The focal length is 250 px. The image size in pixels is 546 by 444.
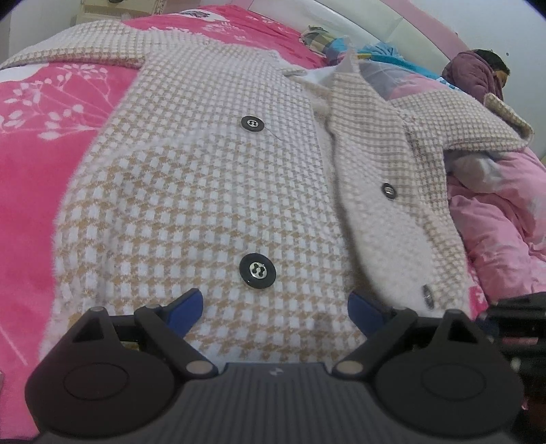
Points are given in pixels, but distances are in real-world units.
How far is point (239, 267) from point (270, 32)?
3.056ft

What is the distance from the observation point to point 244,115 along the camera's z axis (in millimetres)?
288

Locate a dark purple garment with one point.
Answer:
(474, 75)

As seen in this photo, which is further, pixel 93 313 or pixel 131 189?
pixel 131 189

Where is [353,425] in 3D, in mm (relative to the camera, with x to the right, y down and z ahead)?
(16, 39, 39)

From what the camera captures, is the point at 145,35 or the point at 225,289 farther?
the point at 145,35

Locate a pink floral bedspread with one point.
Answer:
(41, 164)

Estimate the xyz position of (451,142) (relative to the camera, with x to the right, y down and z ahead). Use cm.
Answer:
(33.5, -17.0, 37.8)

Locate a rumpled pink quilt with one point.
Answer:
(504, 218)

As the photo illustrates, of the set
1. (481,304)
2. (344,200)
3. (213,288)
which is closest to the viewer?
(213,288)

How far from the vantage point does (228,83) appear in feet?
1.024

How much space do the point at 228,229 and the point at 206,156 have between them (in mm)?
79

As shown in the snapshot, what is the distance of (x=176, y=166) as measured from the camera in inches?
7.65

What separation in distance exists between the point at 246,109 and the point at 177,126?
0.354 ft

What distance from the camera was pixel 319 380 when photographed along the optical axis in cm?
5.5

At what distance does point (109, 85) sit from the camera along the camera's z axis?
0.710 ft

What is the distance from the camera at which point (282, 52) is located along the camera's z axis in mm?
616

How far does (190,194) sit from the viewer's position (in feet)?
0.628

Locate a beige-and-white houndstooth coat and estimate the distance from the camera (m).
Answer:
[218,191], 0.206 m

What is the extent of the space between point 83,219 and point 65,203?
0.023 meters

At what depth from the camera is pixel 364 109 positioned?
0.366 metres
